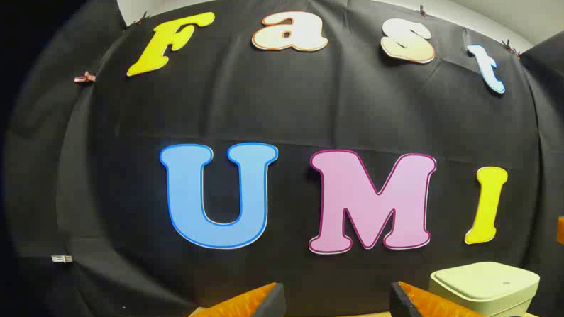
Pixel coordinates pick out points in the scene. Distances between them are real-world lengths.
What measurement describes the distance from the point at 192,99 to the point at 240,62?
7.19 inches

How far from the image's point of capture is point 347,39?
0.623m

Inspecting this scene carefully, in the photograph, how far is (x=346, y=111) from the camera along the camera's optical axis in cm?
58.7

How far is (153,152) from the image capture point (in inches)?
23.54

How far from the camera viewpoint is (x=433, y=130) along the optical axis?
1.848ft

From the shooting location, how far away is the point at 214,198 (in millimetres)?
569

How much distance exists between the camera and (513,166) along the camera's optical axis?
515 millimetres

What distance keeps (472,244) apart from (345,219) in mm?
464

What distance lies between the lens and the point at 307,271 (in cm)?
55.6

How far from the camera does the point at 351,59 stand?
1.990ft

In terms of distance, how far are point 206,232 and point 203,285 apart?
225 mm

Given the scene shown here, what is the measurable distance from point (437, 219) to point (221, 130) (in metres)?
0.673

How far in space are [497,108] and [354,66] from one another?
55.7cm

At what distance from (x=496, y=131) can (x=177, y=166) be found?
3.330ft

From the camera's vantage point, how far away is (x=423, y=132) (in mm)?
561

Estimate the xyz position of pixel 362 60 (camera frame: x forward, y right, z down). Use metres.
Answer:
(0.607, 0.222, -0.348)

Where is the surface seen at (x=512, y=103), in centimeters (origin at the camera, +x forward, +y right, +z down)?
(51.1, 84.8, -29.7)

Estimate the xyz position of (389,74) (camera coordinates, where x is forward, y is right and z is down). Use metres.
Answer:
(0.598, 0.308, -0.306)
